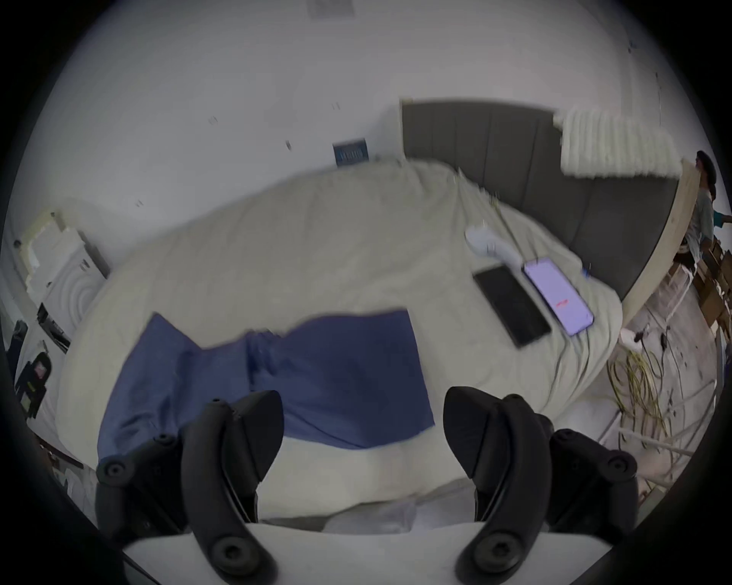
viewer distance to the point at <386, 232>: 0.46 metres
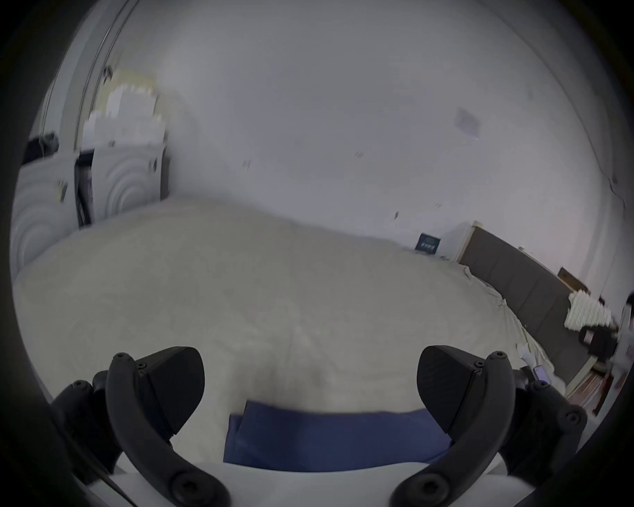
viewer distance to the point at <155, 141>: 0.83 metres
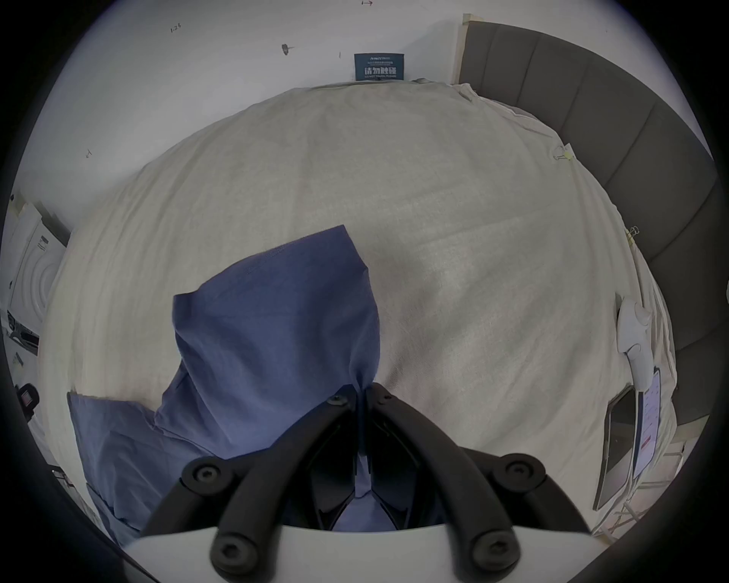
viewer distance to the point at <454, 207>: 0.19 metres
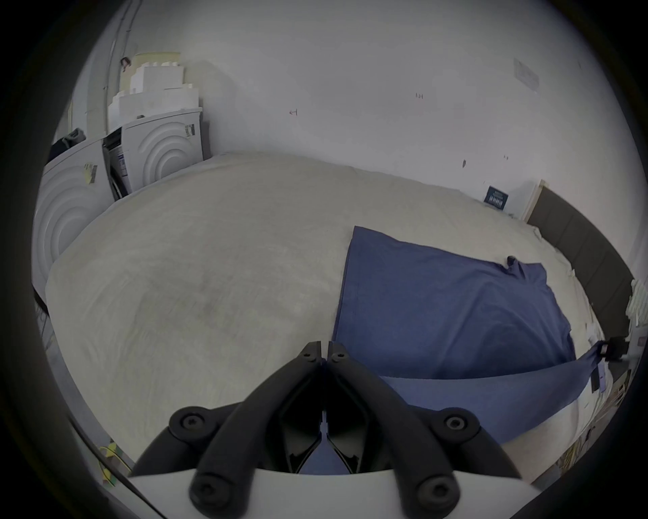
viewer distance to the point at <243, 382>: 0.16 metres
